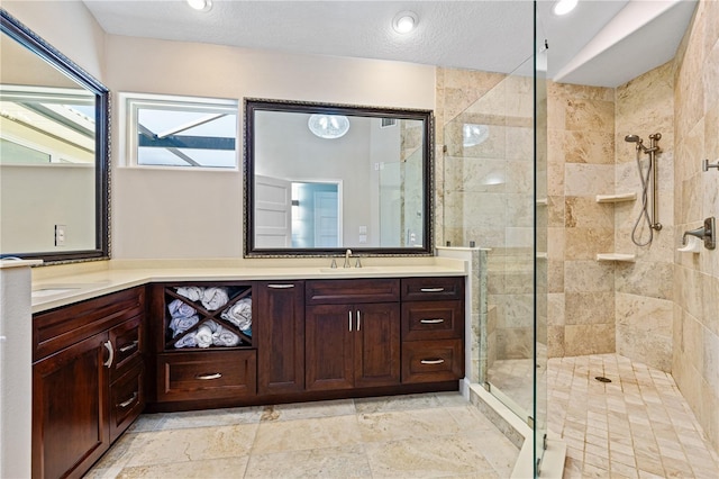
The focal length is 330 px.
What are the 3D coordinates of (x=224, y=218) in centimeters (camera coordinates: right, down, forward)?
(-105, -16, 258)

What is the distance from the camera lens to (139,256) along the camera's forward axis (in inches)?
97.3

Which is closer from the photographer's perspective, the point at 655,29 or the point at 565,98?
the point at 655,29

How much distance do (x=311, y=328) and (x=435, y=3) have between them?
7.46 ft

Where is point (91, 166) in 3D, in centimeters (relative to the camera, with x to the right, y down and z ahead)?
(-182, -49, 227)

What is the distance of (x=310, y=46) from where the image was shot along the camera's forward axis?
8.50ft

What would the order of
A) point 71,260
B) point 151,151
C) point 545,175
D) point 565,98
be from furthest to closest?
point 565,98, point 151,151, point 71,260, point 545,175

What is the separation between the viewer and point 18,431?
1114 mm

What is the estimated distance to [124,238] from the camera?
2.45 metres

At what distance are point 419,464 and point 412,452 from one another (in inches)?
3.9

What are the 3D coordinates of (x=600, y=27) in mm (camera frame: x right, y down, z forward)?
(1847, -1623, 2551)

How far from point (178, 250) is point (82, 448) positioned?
135 centimetres

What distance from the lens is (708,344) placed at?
1933 mm

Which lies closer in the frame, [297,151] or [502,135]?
[502,135]

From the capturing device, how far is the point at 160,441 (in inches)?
72.3

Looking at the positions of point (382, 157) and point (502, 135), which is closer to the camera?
point (502, 135)

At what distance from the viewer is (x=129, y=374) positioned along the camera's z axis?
1849 millimetres

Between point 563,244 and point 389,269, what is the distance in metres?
1.80

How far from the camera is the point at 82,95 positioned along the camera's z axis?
2.20 meters

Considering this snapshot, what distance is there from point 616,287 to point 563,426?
72.4 inches

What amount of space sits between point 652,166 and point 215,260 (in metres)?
3.70

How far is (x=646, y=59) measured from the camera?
267cm

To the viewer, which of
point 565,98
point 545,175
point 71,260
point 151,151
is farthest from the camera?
point 565,98
